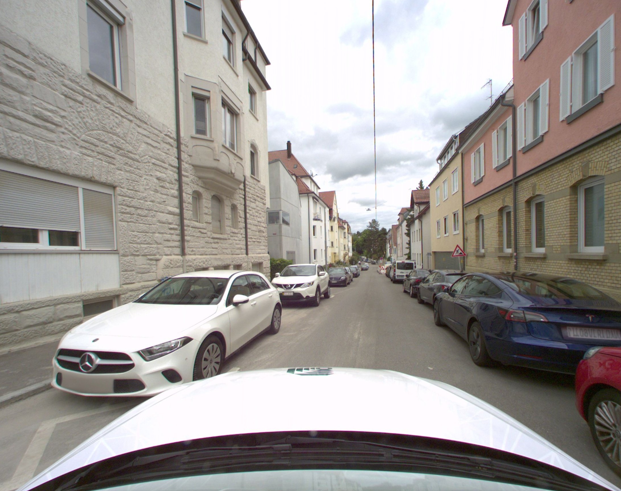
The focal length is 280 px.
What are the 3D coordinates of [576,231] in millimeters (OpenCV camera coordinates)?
(7589, -373, 8112)

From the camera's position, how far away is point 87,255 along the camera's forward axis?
587 centimetres

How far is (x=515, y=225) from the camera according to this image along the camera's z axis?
1104 cm

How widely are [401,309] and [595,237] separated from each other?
5.52 m

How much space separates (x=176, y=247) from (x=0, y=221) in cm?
415

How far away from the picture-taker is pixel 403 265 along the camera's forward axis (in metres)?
23.5

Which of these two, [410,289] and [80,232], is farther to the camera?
[410,289]

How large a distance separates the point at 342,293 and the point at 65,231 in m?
11.6

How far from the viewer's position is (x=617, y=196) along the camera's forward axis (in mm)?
6628

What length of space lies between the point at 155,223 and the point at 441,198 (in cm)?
2184

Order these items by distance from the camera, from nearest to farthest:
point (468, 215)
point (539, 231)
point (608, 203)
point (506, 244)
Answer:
point (608, 203) < point (539, 231) < point (506, 244) < point (468, 215)

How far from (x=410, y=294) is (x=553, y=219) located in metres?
6.51

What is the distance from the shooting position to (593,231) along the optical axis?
8.00 m

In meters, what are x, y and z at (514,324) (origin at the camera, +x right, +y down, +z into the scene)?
(2.65, 1.03, 3.61)

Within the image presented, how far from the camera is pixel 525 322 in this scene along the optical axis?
3.60m

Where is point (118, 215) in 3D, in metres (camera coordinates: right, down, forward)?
(-4.65, -0.70, 6.66)

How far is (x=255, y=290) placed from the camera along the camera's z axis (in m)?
5.23

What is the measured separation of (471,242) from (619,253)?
1003cm

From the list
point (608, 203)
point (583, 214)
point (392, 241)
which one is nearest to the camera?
point (608, 203)

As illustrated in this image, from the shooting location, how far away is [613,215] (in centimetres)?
672

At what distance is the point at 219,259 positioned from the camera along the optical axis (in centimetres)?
1077

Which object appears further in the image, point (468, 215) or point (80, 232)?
point (468, 215)

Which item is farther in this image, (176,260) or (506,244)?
(506,244)
